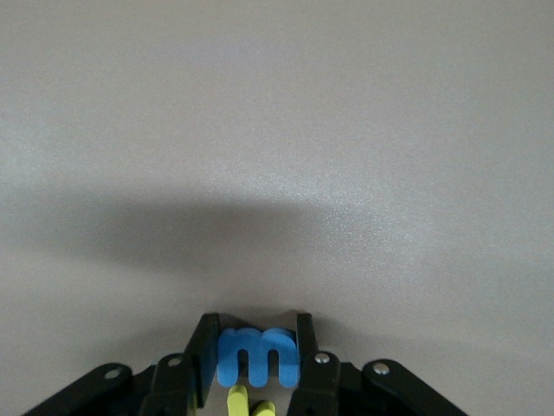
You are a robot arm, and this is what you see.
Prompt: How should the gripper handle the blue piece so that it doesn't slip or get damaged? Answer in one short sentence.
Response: Hold it by its two outer sides with a gentle, even squeeze.

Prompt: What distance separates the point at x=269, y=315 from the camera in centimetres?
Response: Roughly 15.6 centimeters.

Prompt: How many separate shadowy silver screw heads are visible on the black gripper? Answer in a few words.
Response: Four screw heads.

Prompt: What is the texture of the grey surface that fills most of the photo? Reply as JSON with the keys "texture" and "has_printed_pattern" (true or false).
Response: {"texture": "smooth with a fine grain", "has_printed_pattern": false}

